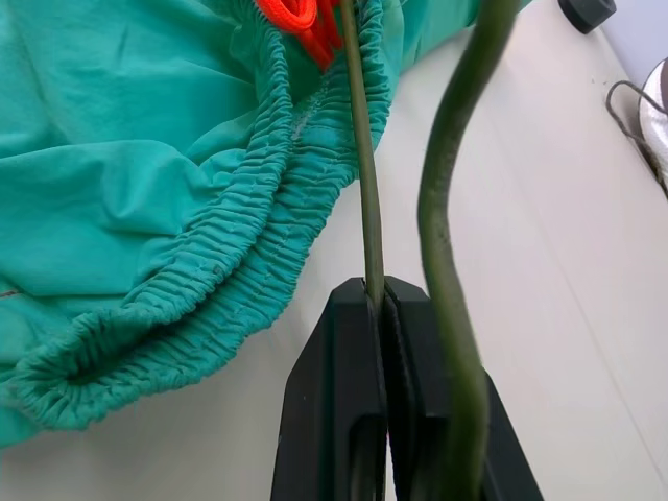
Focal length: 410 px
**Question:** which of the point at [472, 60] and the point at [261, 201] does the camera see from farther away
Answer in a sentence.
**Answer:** The point at [261, 201] is the farther one.

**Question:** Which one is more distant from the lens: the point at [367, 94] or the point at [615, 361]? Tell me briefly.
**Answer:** Farther: the point at [615, 361]

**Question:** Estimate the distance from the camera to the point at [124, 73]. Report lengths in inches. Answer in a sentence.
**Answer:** Its depth is about 5.5 in.

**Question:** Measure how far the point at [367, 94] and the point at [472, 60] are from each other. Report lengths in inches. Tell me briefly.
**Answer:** Just about 1.7 in.

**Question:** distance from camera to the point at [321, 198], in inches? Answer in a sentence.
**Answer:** The camera is 4.0 in from the point at [321, 198].

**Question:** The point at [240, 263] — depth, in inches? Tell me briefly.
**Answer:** Depth: 3.7 in.

